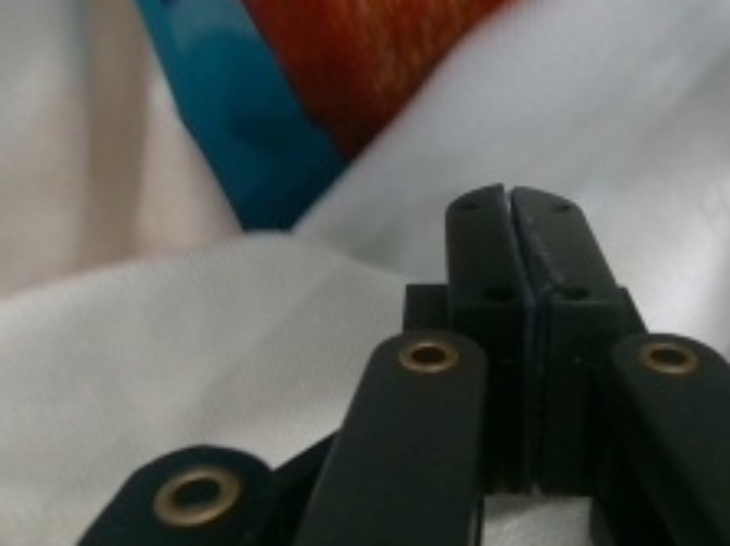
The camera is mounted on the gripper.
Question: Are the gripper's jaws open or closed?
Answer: The jaws are closed, or very nearly so, with only a thin gap between them.

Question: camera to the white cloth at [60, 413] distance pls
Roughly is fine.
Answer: Roughly 6 inches from the viewpoint.

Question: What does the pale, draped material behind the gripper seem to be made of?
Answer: It seems to be made of woven fabric.

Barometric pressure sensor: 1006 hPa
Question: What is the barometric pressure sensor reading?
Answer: 1006 hPa

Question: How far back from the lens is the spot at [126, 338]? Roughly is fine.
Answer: It's roughly 6 inches from the lens.

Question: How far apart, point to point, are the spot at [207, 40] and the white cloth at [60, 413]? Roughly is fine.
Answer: About 3 inches, straight-line.

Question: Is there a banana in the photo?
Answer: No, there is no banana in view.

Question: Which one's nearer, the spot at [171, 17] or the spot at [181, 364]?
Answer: Pretty sure it's the spot at [171, 17].

